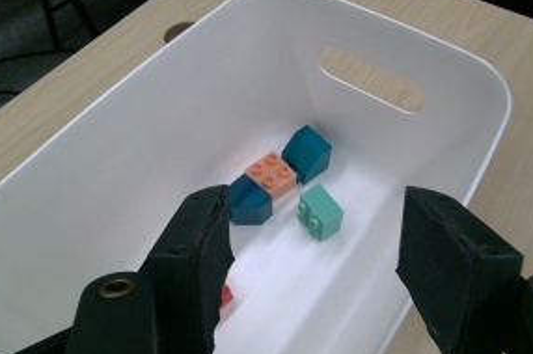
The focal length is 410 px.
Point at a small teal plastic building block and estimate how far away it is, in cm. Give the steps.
Pixel: (319, 213)
Edges: (303, 192), (334, 232)
Apparent span = sqrt((334 - 303)^2 + (232 - 192)^2) = 51 px
Physical span ≈ 4.0 cm
Distance = focal length * physical span / apparent span = 410 * 4.0 / 51 = 32.2 cm
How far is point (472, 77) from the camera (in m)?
0.230
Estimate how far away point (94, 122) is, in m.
0.218
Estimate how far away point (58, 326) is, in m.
0.237
